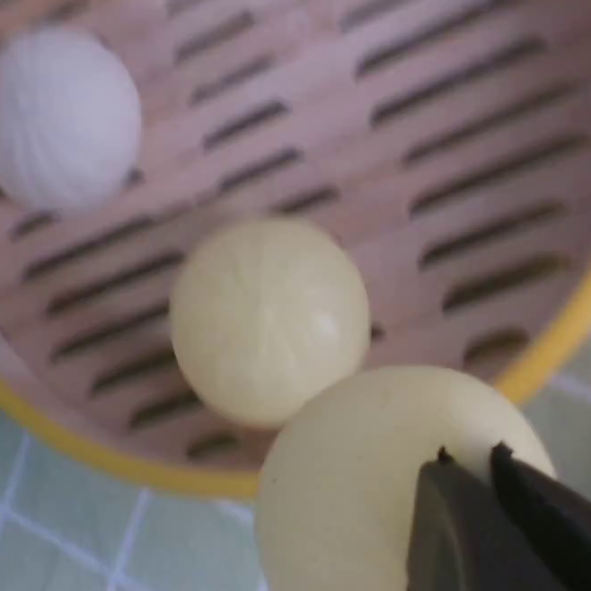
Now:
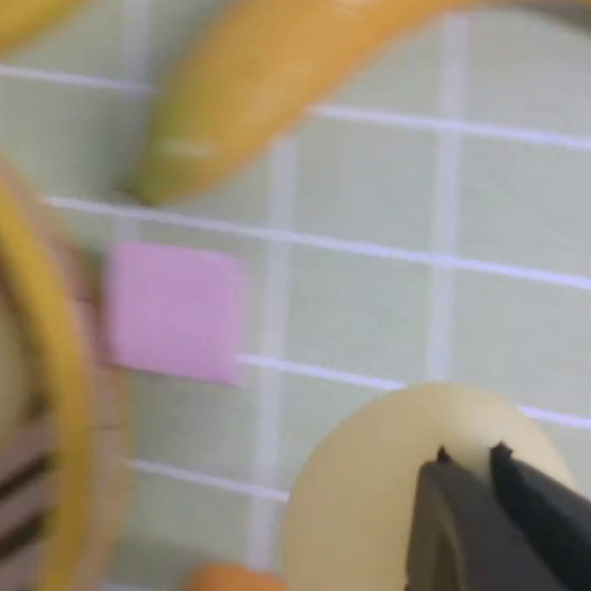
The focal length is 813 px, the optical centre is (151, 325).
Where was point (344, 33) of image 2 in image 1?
out of view
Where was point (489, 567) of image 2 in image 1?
on the gripper
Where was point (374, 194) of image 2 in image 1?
out of view
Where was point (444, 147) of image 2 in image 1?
out of view
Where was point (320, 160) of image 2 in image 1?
out of view
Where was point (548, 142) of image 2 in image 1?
out of view
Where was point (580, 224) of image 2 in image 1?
out of view
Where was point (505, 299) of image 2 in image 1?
out of view
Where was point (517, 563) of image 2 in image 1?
on the gripper
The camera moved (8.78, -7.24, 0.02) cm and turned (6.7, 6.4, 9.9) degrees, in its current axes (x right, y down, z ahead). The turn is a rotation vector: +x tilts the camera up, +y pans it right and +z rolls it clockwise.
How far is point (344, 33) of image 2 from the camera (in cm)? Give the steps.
Same point in image 1: out of view, so can't triangulate
Depth ≈ 22.5 cm
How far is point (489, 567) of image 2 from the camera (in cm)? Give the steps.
Same point in image 1: it moves with the camera, so can't triangulate
Depth ≈ 8.1 cm
